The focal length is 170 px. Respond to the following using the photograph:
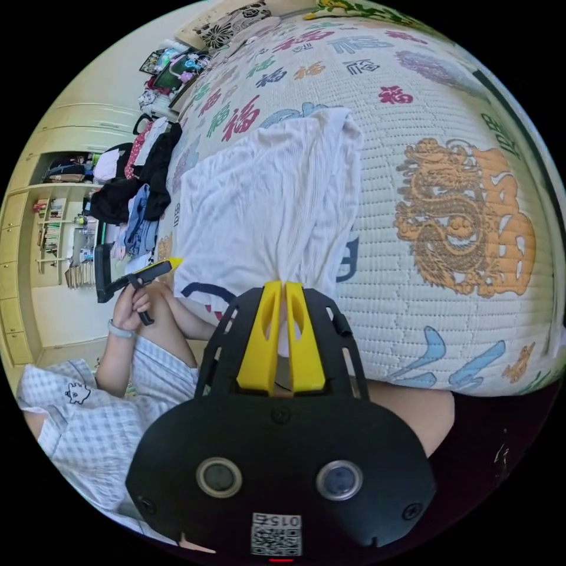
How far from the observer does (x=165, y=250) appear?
1.401 feet

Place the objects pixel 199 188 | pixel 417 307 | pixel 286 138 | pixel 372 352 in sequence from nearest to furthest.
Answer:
pixel 417 307
pixel 372 352
pixel 286 138
pixel 199 188

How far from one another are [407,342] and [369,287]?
63 millimetres

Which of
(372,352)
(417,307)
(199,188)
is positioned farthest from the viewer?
(199,188)

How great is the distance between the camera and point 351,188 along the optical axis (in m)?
0.143

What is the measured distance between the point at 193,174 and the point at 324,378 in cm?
41.7

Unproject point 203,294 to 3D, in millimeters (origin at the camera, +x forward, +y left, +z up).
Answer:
(285, 147, -15)

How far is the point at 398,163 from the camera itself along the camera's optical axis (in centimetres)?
11.2

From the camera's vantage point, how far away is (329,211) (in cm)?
15.8

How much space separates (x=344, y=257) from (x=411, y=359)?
0.388ft

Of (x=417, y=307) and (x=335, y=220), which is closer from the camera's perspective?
(x=417, y=307)

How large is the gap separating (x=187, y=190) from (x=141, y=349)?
0.412m

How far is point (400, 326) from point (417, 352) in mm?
31

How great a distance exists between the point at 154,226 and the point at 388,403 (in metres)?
0.765

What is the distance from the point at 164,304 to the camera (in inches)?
16.60

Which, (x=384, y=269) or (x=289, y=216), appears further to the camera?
(x=289, y=216)

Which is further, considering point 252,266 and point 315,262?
point 252,266

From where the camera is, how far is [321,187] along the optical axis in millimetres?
159

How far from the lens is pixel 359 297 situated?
0.148 meters

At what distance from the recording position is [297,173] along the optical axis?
17.1 centimetres

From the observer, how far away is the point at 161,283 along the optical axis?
0.461m

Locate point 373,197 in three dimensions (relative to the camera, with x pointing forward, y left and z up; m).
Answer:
(0.133, -0.086, 0.085)

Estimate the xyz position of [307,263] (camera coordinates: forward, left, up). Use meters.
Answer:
(0.173, -0.025, 0.024)
